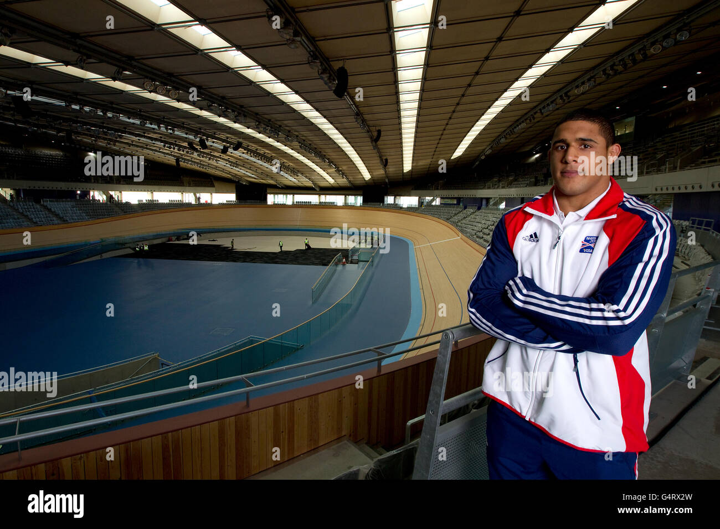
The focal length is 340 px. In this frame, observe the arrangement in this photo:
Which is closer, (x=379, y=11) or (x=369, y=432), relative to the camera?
(x=369, y=432)

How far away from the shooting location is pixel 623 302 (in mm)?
1120

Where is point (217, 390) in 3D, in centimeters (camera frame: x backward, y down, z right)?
(-846, 314, -354)

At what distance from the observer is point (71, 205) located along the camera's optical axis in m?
29.6

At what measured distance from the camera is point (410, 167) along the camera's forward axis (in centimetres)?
3631

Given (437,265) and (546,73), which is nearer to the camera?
(546,73)

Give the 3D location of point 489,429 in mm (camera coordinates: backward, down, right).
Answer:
(-1450, 703, 554)

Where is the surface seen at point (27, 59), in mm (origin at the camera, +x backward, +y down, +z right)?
(-11367, -6867, -11130)

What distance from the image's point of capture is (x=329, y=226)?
37.8m

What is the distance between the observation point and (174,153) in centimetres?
3381

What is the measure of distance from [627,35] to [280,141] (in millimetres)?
20327

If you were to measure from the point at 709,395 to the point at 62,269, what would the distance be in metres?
28.0

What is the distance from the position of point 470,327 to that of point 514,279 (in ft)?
0.96

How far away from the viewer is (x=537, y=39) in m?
9.72

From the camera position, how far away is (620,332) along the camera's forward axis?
44.6 inches

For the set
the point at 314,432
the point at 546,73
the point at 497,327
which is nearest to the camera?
the point at 497,327

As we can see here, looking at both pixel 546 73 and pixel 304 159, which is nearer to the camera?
pixel 546 73

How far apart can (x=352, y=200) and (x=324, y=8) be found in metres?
51.7

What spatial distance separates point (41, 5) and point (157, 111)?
10.9 metres

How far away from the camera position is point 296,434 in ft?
9.78

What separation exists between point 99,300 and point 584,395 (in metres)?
18.1

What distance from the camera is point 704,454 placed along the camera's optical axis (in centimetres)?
188

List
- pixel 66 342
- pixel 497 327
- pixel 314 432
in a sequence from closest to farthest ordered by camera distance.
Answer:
pixel 497 327 → pixel 314 432 → pixel 66 342
